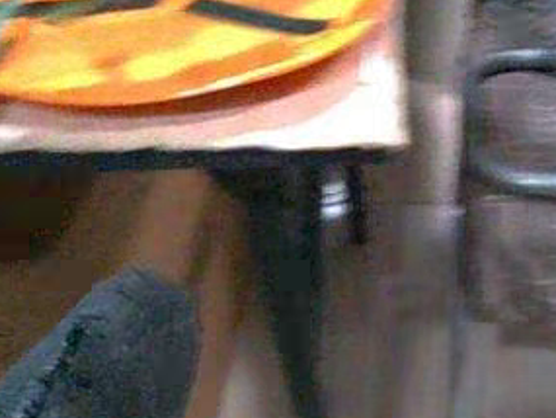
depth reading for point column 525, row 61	32.2 inches
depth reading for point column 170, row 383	3.6 inches
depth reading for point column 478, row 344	30.2 inches
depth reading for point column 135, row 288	3.6 inches
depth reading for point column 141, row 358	3.3 inches
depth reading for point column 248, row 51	13.3 inches
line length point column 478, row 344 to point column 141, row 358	28.6 inches
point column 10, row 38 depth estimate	14.4 inches
